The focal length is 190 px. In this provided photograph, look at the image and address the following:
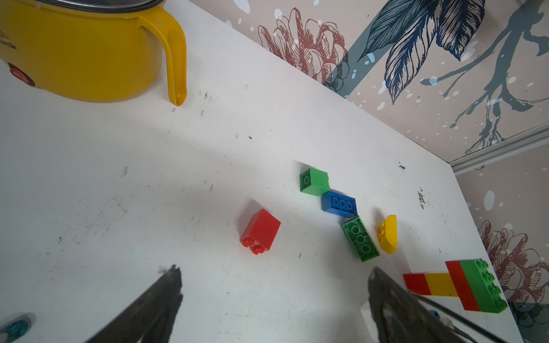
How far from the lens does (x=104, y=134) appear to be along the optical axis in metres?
0.228

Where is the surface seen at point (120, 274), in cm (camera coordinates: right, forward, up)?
(-14.8, 18.6, -9.7)

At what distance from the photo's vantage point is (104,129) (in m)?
0.230

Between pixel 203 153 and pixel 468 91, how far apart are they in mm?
721

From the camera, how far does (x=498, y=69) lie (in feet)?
1.593

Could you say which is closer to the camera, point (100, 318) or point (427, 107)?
point (100, 318)

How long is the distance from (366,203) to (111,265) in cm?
41.5

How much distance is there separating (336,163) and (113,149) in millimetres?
374

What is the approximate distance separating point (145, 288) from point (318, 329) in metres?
0.215

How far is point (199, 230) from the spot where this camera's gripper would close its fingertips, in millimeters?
167

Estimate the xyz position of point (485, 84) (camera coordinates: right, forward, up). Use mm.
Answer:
(574, 520, 210)

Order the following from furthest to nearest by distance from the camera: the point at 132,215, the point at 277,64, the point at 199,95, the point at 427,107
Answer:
the point at 427,107 → the point at 277,64 → the point at 199,95 → the point at 132,215

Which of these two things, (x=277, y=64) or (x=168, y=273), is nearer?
(x=168, y=273)

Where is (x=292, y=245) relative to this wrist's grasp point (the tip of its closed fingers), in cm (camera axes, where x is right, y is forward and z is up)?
(2.8, 19.0, -5.7)

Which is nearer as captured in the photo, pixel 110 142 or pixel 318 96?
pixel 110 142

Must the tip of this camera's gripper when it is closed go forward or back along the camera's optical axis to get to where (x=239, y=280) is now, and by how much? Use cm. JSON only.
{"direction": "forward", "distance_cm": 13.7}

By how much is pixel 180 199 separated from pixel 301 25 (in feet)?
1.450

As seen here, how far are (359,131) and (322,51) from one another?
0.701 ft

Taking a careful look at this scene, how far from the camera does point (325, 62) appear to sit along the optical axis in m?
0.508

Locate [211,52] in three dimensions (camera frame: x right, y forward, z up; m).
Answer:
(-0.118, 0.372, 0.208)

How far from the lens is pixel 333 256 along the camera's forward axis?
0.311 meters

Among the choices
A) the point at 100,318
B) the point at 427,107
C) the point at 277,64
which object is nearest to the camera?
the point at 100,318

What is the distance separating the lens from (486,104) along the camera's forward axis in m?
0.562

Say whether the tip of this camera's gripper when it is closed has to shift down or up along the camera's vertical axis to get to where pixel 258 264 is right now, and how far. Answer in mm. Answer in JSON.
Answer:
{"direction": "down", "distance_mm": 67}

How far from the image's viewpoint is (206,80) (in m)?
0.337

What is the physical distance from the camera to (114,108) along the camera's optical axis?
24.5 centimetres

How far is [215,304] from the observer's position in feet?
0.695
